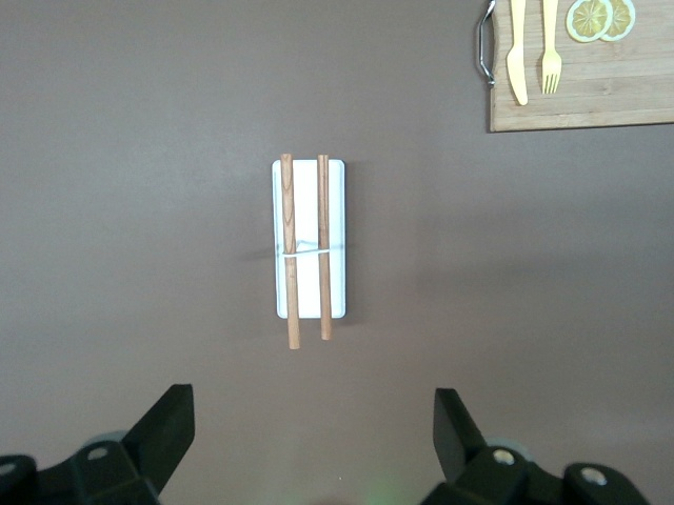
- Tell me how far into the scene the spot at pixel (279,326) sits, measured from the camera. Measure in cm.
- 64.7 centimetres
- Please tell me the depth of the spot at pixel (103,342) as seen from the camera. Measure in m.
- 0.651 metres
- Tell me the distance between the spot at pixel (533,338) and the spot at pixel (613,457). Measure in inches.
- 10.2 inches
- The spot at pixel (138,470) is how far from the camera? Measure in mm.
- 115 millimetres
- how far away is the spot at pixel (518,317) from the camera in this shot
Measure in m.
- 0.643 metres
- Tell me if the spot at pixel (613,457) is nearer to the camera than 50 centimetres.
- no
